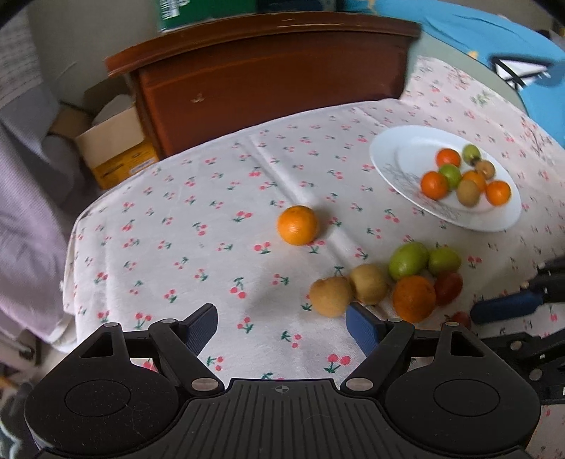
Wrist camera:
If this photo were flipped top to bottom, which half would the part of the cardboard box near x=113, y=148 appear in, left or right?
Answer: left
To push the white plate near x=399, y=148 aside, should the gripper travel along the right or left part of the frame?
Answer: right
